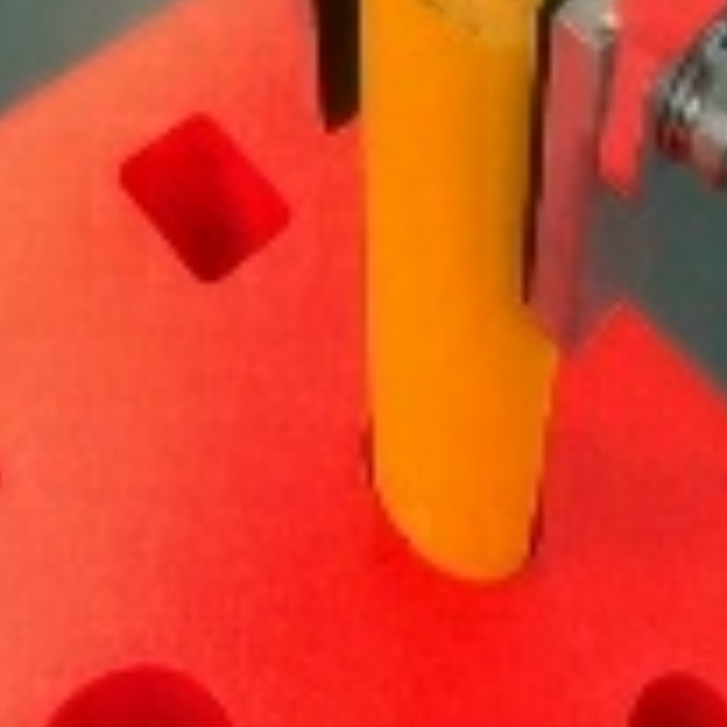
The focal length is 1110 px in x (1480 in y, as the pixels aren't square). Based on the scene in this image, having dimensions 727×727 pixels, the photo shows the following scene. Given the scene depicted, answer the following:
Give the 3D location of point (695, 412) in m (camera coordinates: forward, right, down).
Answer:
(0.204, 0.062, 0.007)

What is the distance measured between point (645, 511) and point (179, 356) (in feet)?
0.29

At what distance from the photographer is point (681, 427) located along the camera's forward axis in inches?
7.96

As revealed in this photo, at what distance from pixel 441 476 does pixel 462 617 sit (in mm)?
23

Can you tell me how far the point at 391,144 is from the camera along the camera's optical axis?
0.443 ft

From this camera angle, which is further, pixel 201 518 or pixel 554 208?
pixel 201 518

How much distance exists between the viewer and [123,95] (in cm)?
25.0

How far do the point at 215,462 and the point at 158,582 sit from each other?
0.02 metres

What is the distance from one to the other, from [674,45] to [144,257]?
0.469 feet

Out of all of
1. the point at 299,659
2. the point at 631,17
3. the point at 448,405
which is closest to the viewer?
the point at 631,17

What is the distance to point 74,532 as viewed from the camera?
19.4 centimetres

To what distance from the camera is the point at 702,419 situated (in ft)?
0.67

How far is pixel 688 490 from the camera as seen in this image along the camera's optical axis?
19.5 centimetres

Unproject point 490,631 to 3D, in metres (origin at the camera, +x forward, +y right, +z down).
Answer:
(0.183, 0.021, 0.034)

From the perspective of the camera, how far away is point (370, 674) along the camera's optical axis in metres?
0.18

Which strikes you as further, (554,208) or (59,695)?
(59,695)

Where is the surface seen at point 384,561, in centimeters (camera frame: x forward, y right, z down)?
(19.0, 0.4, 2.6)

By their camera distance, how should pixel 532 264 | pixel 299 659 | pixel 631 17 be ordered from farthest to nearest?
pixel 299 659
pixel 532 264
pixel 631 17

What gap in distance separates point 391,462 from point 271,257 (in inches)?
2.28

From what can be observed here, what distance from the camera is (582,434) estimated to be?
202mm

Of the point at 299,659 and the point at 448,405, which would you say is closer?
the point at 448,405

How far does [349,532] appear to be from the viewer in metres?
0.19
